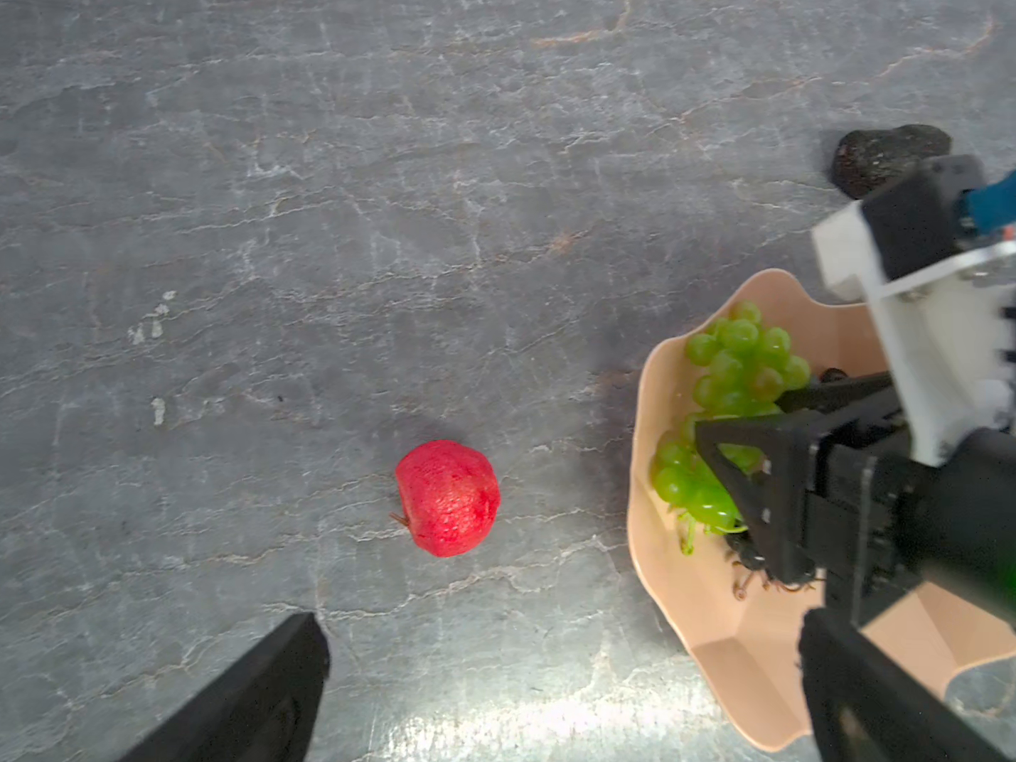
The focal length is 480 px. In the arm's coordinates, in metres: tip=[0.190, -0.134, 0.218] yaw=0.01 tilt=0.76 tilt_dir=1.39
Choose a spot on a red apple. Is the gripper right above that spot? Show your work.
Red apple: pixel (448, 498)
Going straight down, the gripper lands at: (480, 559)
Error right in the picture ≈ -0.021 m
Error up in the picture ≈ 0.032 m
Picture right, in the arm's axes = (cos(yaw), sin(yaw)) = (cos(0.01), sin(0.01)) = (1.000, 0.010)
Picture up, in the arm's axes = (-sin(yaw), cos(yaw)) = (-0.010, 1.000)
Move = error right × picture right + error up × picture up = -0.021 × (1.000, 0.010) + 0.032 × (-0.010, 1.000) = (-0.021, 0.032) m
Goal = tip + move = (0.190, -0.134) + (-0.021, 0.032) = (0.169, -0.102) m
Distance to move = √((-0.021)² + 0.032²) = 0.038 m
Lined up (within 0.02 m)? 0.038 ≥ 0.02, so no
